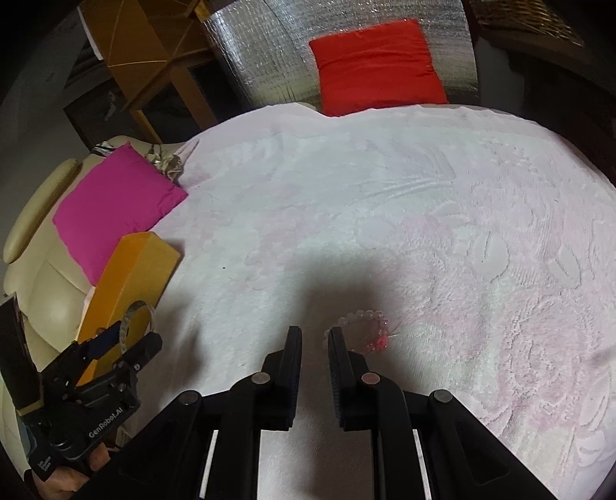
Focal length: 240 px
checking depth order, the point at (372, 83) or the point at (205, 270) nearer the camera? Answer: The point at (205, 270) is in front.
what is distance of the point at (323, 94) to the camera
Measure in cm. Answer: Depth: 60 centimeters.
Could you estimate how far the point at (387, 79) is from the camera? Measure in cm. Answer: Depth: 51 centimeters.
